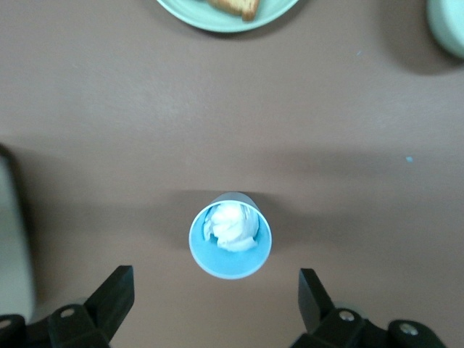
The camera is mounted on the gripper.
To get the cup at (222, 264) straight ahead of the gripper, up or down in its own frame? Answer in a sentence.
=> Go down.
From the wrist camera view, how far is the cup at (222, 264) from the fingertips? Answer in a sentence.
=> The gap is 123 mm.
